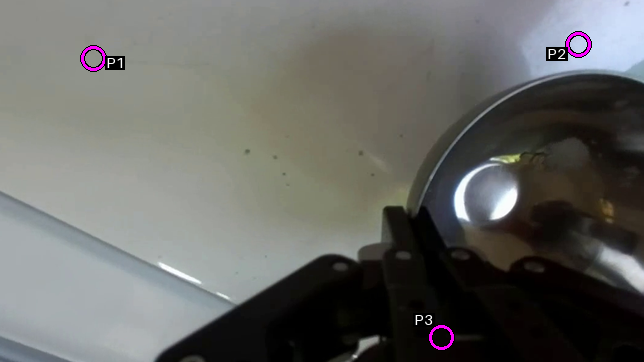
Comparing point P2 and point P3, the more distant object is point P2.
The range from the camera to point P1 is 0.20m.
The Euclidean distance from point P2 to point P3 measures 0.19m.
